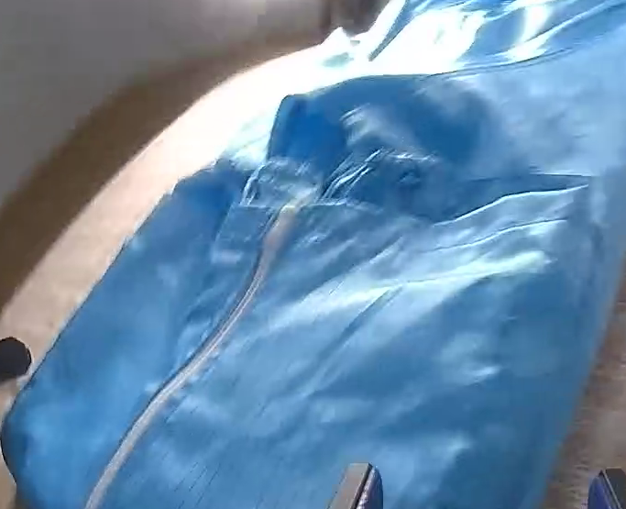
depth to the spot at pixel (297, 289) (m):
0.201
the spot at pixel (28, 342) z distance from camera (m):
0.345
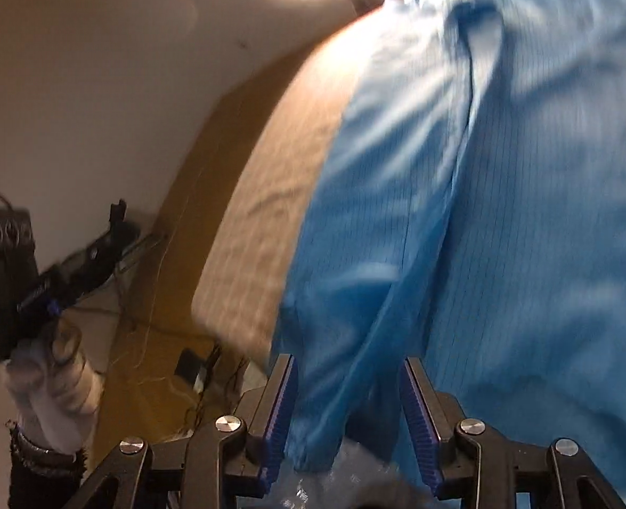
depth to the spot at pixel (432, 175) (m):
0.245
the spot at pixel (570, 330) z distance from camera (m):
0.143
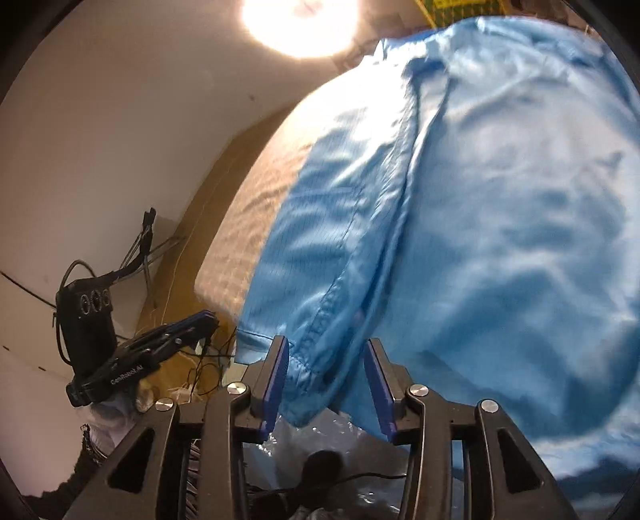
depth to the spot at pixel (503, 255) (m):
0.135
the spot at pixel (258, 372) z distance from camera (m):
0.090
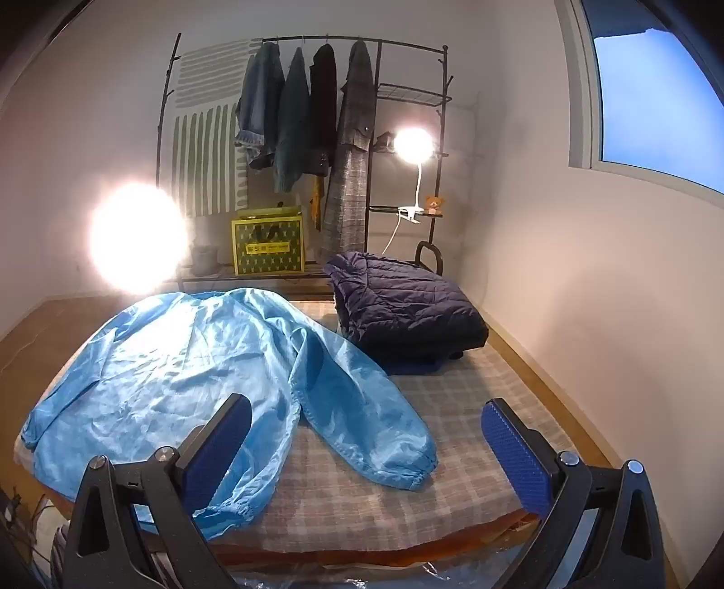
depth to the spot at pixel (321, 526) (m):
0.240
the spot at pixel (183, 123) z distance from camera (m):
0.858
